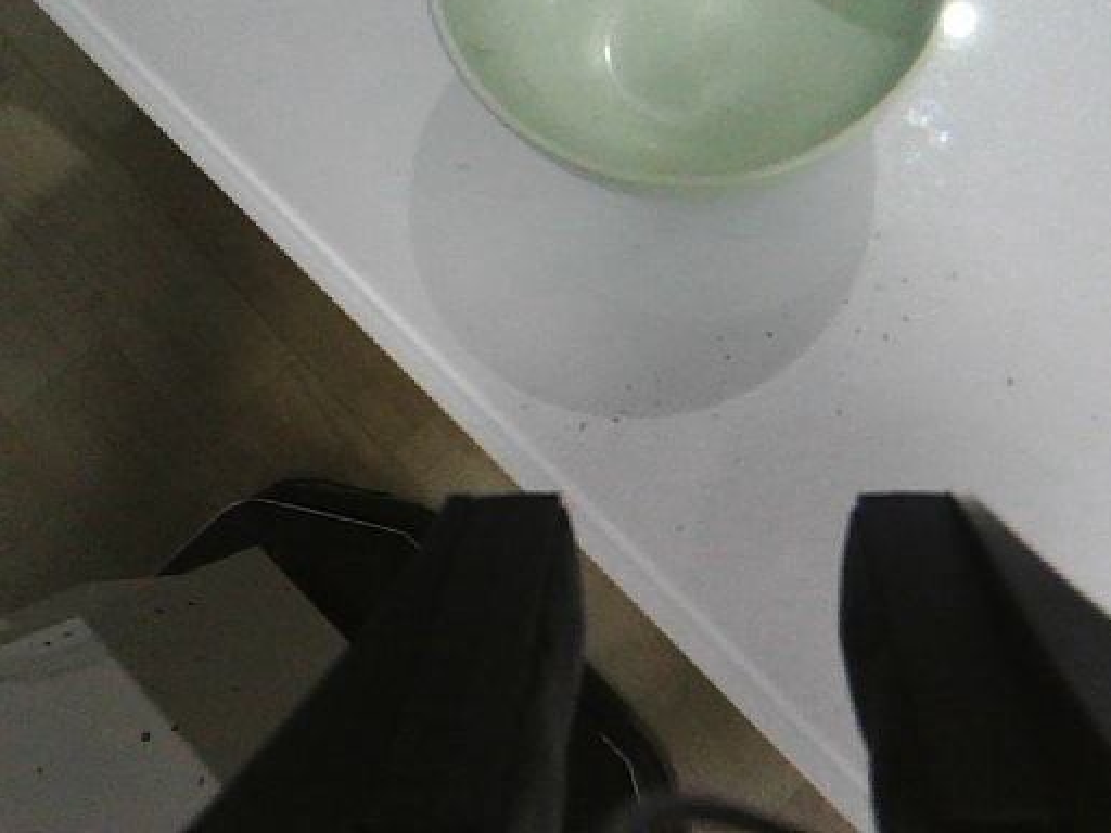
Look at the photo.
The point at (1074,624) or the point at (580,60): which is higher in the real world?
the point at (1074,624)
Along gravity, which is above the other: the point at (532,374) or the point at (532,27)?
the point at (532,27)
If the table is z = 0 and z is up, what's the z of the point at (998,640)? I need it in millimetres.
approx. 198 mm
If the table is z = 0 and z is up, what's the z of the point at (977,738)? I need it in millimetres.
approx. 207 mm
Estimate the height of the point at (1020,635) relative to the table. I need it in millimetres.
approx. 201 mm
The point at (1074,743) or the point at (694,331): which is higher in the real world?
the point at (1074,743)
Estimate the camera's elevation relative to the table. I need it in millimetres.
approx. 292 mm
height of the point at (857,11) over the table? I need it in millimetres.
approx. 29 mm
